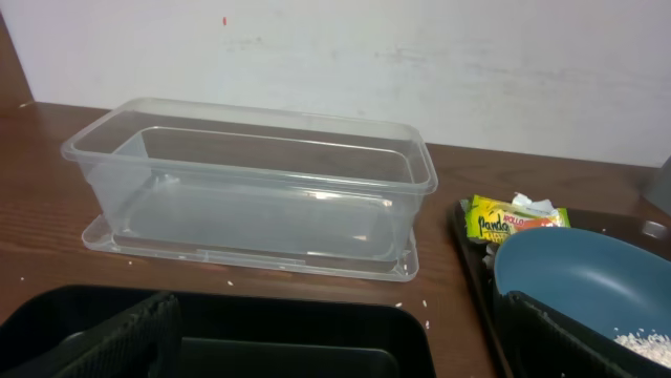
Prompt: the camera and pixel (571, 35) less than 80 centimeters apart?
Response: Yes

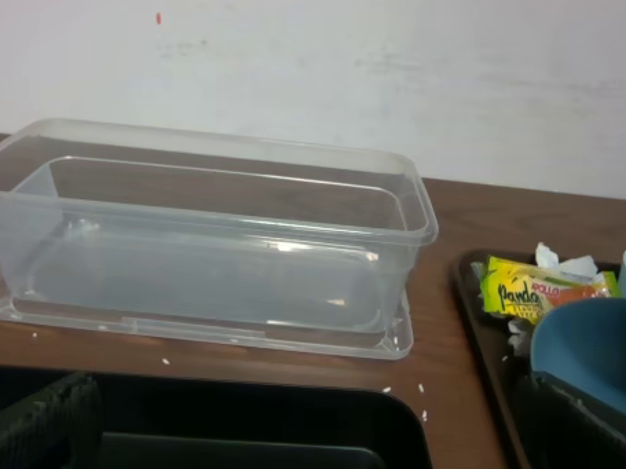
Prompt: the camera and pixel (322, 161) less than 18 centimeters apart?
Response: No

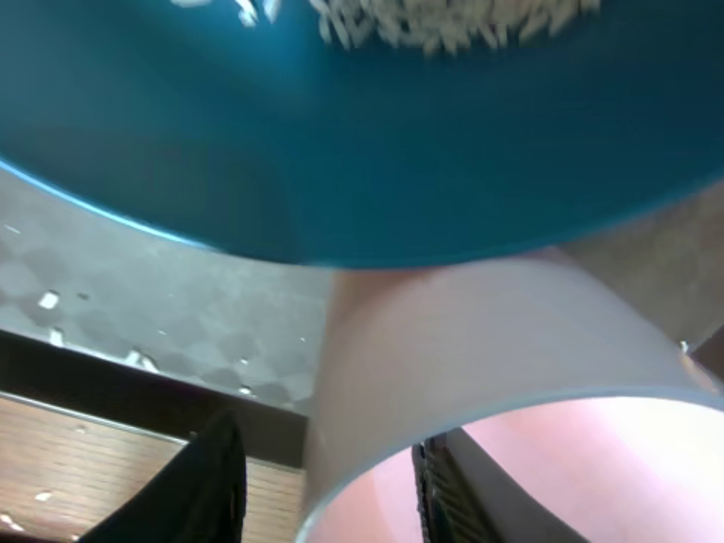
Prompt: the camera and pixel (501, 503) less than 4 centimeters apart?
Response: No

